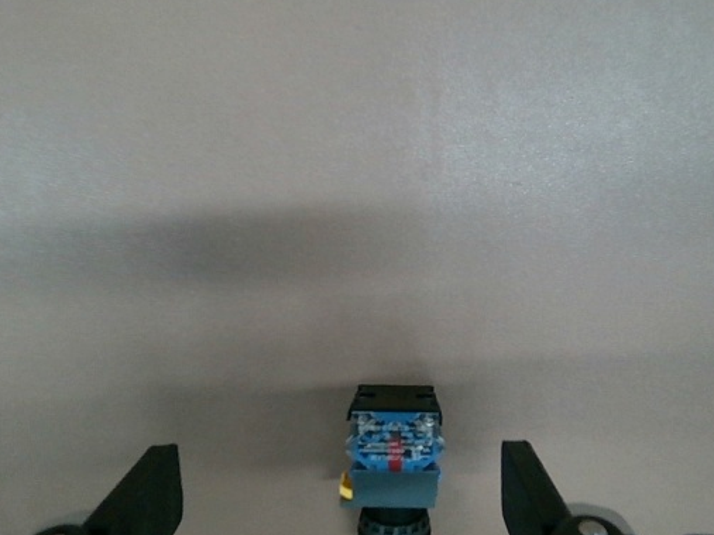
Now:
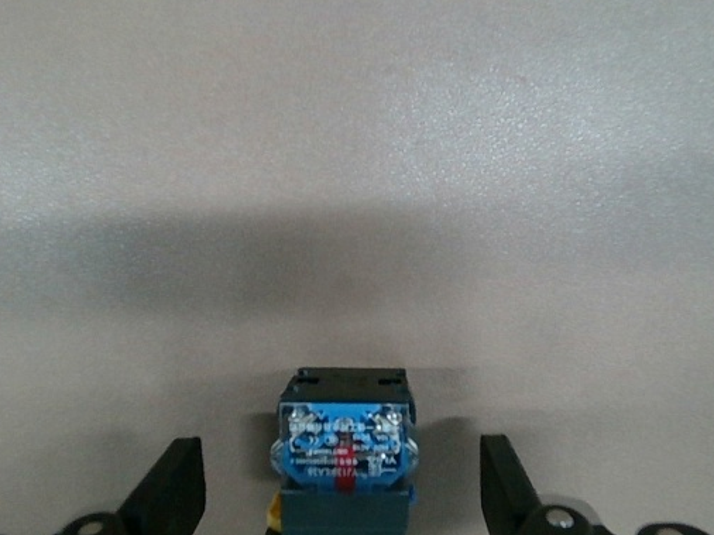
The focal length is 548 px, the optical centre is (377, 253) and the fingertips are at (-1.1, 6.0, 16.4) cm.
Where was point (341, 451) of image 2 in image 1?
[393, 443]
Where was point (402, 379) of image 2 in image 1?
[432, 394]
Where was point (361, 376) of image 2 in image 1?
[404, 391]
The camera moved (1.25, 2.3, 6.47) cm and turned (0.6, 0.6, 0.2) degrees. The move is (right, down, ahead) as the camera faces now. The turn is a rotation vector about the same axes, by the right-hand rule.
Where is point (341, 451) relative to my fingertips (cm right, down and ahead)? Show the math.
In image 1: (393, 443)
Lens distortion: small
Corrected for the turn = (393, 443) rotated by (-0.6, -0.6, -0.2) degrees = (388, 449)
Shift in x = 388 - 341 = 47 px
Pixels from centre = 388 - 377 = 11 px
Depth = (focal length * move right - pixels from centre * move ahead) / shift = (548 * 1.25 - 11 * 6.47) / 47 = (685 - 71.17) / 47 = 613.83 / 47 = 13.1 cm
Right of the camera = (x - centre x) * depth / focal length = (341 - 377) * 13.1 / 548 = -0.9 cm
Down from the camera = (y - centre y) * depth / focal length = (451 - 253) * 13.1 / 548 = 4.7 cm
Offset = (right, down, depth) - fingertips = (-0.9, 4.7, 13.1) - (-1.1, 6.0, 16.4) = (0.2, -1.3, -3.3) cm
Between the fingers? maybe
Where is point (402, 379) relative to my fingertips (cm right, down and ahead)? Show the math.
In image 1: (432, 394)
Lens distortion: small
Corrected for the turn = (432, 394) rotated by (-0.6, -0.6, -0.2) degrees = (427, 400)
Shift in x = 427 - 402 = 25 px
Pixels from centre = 427 - 377 = 50 px
Depth = (focal length * move right - pixels from centre * move ahead) / shift = (548 * 1.25 - 50 * 6.47) / 25 = (685 - 323.5) / 25 = 361.5 / 25 = 14.5 cm
Right of the camera = (x - centre x) * depth / focal length = (402 - 377) * 14.5 / 548 = 0.7 cm
Down from the camera = (y - centre y) * depth / focal length = (379 - 253) * 14.5 / 548 = 3.3 cm
Offset = (right, down, depth) - fingertips = (0.7, 3.3, 14.5) - (-1.1, 6.0, 16.4) = (1.8, -2.7, -1.9) cm
Between the fingers? no
